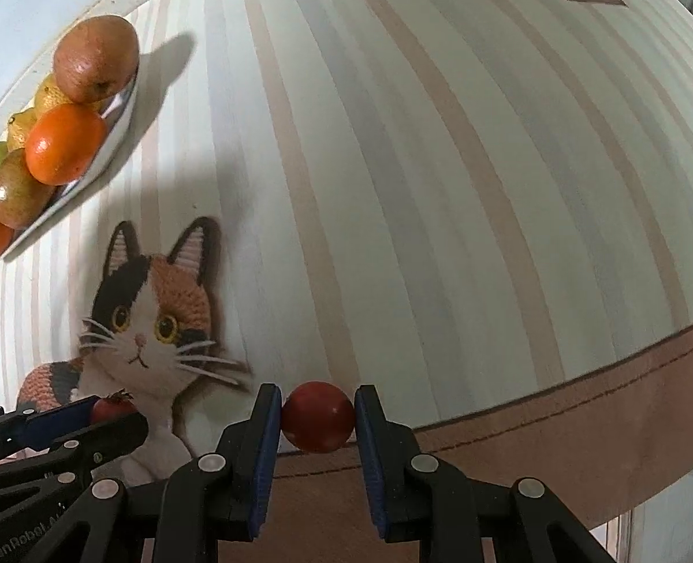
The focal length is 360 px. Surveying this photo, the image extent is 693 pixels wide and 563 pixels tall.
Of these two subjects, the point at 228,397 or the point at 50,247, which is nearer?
the point at 228,397

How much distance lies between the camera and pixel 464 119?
16.0cm

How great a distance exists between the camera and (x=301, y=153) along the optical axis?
175 millimetres

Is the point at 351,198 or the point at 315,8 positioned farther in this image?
the point at 315,8

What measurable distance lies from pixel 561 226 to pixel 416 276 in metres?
0.073

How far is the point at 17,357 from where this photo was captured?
205 millimetres

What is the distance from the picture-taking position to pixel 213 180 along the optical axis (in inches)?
7.26

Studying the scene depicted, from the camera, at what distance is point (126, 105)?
18.6cm

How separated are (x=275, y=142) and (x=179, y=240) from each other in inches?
2.95

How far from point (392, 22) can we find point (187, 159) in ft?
0.517

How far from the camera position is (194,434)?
0.512 ft

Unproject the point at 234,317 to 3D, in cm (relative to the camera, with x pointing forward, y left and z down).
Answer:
(16.4, 5.3, 1.7)

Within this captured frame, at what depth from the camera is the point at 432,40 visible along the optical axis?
0.175m

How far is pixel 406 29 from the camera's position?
0.181 m

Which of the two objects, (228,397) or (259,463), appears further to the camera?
(228,397)

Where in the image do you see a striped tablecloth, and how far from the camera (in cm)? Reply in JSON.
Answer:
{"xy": [434, 171], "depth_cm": 15.8}

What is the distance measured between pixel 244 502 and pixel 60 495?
2.79 inches

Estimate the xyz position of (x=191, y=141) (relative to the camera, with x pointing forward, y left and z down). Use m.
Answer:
(0.196, 0.095, -0.089)
